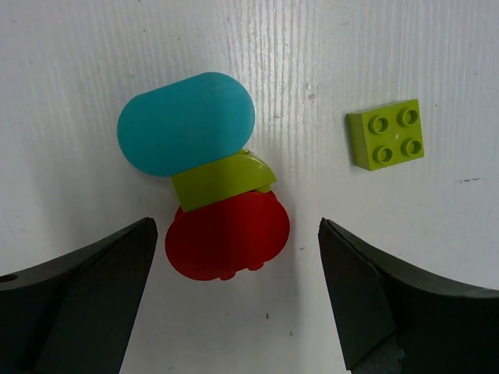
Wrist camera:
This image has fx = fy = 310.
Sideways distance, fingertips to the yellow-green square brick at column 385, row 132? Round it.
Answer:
8 cm to the right.
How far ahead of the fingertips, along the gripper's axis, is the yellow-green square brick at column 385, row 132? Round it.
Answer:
Approximately 4 cm.
